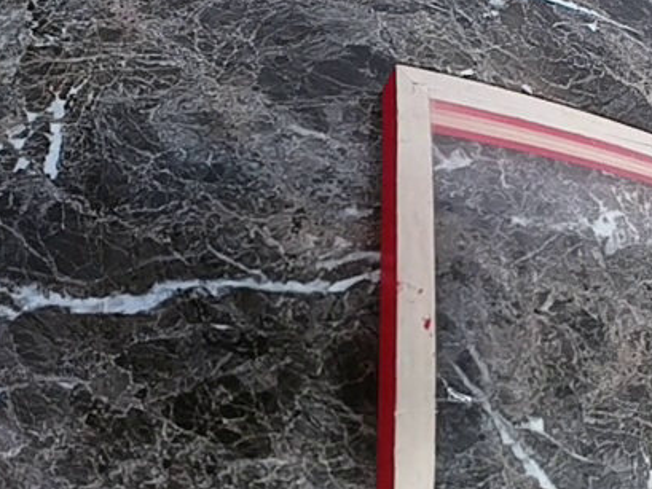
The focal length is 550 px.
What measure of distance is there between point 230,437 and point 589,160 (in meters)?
0.23

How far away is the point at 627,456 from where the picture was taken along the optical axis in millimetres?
218

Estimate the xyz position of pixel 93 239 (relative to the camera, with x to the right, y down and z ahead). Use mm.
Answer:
(-91, -3, 201)

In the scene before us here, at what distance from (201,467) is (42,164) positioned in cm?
13.7

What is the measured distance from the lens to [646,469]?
21.8 centimetres

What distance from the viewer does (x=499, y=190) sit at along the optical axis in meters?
0.25

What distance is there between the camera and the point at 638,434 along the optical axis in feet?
0.73

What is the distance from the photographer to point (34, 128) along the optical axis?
0.690 feet

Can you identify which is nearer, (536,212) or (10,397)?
(10,397)

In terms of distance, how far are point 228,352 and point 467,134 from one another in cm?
15.0

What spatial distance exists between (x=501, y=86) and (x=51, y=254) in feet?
0.75

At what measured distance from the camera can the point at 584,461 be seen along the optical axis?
213 mm

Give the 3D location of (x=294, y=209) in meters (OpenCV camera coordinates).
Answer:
(-0.013, -0.014, 0.222)

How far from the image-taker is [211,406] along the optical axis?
190 millimetres

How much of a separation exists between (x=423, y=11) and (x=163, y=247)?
0.18 meters

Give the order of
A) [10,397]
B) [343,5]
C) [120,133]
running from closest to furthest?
[10,397] → [120,133] → [343,5]

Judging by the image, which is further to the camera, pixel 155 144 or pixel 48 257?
pixel 155 144

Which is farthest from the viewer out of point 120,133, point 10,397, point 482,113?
point 482,113

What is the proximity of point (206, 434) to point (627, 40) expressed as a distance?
1.141 feet

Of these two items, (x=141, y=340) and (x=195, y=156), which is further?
(x=195, y=156)

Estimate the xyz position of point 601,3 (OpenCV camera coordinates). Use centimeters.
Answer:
(18.8, -17.1, 32.3)

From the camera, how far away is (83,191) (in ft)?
0.68

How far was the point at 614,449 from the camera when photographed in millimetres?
218
